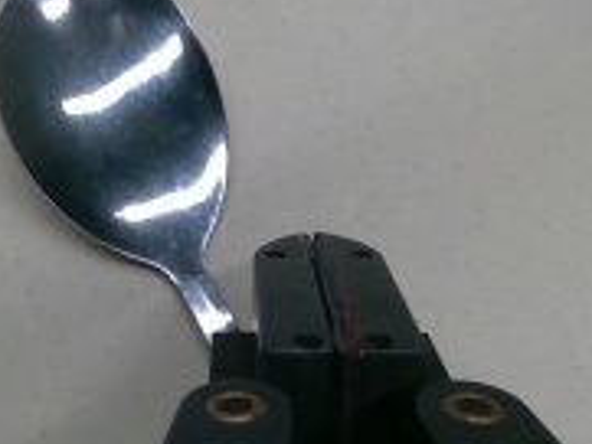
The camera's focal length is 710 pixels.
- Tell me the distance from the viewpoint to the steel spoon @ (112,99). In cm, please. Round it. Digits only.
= 10
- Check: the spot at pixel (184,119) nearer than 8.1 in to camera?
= Yes.
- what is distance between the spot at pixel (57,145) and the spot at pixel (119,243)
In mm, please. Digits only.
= 18
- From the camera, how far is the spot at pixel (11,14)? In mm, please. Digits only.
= 99
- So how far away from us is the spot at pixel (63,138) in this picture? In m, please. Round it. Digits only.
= 0.10
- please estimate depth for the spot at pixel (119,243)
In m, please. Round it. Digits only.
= 0.11
